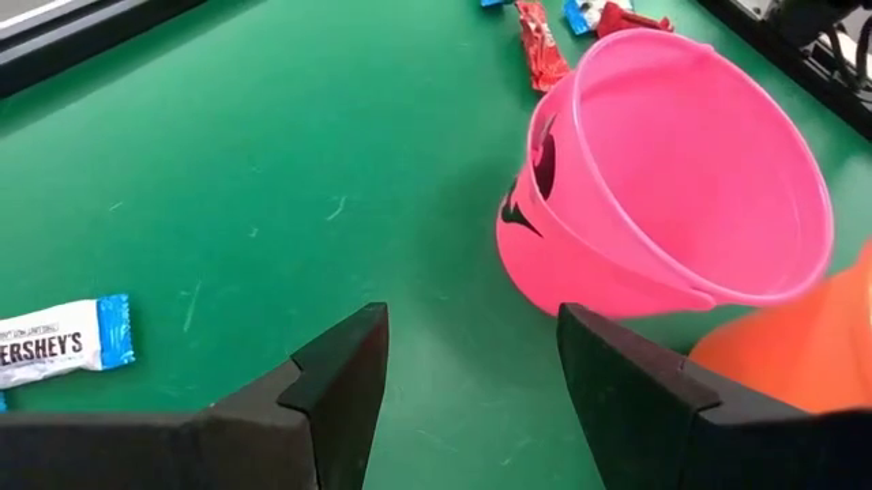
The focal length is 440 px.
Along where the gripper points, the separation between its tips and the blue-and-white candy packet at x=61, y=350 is 2.5 in.
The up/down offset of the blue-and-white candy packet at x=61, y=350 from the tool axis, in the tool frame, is 2.0 in down.
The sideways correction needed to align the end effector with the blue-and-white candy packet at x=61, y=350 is 6.8 in to the left.
